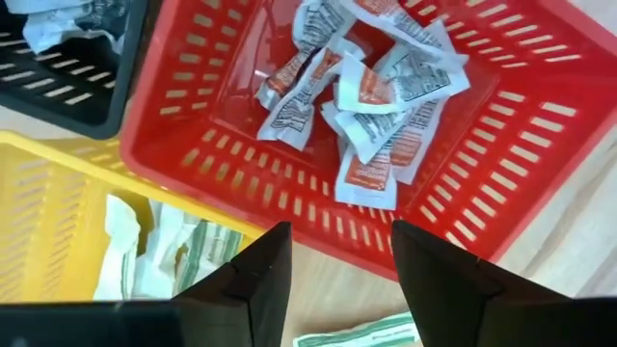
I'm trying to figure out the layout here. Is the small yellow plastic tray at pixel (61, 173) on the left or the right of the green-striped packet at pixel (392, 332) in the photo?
Left
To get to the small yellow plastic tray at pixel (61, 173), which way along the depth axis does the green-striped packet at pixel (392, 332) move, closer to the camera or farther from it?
Closer
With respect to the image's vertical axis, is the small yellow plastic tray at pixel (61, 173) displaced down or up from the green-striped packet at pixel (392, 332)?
Up
